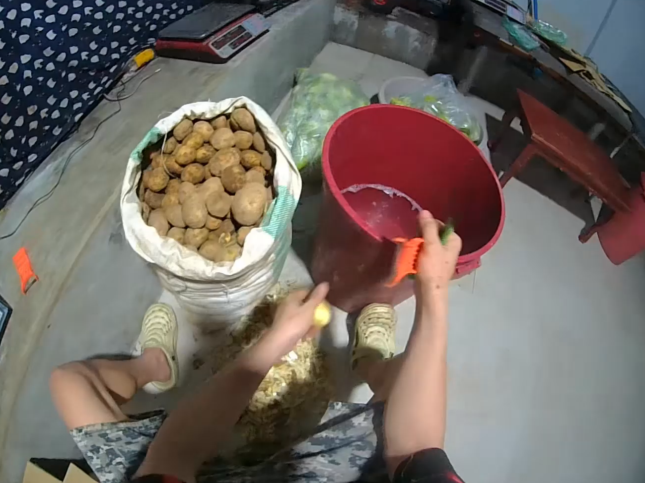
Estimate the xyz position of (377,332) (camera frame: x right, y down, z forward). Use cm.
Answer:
(16.2, 26.4, 84.5)

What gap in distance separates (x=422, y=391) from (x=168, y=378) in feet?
2.48

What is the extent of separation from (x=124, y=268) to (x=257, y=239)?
44.9cm

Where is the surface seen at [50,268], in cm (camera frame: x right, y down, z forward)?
(-59.4, 6.8, 47.0)

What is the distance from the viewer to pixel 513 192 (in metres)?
1.63

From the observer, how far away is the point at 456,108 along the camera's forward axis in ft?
3.83

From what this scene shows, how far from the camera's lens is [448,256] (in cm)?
37.7

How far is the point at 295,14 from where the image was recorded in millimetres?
1198

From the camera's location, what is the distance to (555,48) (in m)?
0.92

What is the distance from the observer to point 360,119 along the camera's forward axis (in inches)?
28.34

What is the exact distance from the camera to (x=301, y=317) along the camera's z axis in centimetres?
47.0

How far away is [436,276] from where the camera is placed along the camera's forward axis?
0.37 meters

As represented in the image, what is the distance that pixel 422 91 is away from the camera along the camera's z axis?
1.31 m

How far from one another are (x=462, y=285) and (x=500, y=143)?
3.577 feet

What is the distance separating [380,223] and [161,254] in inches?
25.02

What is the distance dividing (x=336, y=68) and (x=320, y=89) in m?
0.83

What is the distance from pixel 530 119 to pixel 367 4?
140.5cm

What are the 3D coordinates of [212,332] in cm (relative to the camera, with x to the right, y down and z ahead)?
(-34.2, 28.9, 88.4)
